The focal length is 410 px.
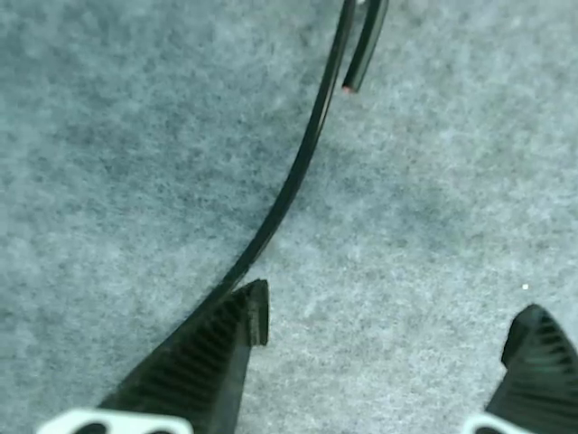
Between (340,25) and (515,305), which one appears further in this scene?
(515,305)

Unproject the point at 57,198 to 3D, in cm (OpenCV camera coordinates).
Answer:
(-7.5, -0.6, 12.7)

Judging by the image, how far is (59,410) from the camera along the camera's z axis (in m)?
0.144

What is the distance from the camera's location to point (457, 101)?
0.406 feet

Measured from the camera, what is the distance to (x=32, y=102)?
0.119 m

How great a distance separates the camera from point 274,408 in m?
0.147

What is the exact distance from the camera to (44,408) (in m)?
0.144

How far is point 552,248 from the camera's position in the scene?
0.449ft

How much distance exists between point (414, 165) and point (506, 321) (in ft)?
0.217

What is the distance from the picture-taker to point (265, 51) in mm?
118

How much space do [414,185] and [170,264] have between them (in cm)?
8.3

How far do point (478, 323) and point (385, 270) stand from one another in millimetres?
39

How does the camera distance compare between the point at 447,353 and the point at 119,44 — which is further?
the point at 447,353

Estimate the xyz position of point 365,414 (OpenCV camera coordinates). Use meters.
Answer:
(0.024, 0.072, 0.150)

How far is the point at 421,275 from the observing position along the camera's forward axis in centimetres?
13.8

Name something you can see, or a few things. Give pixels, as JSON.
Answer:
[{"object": "thin black cable", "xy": [298, 172]}]

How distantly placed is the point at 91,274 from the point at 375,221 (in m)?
0.094
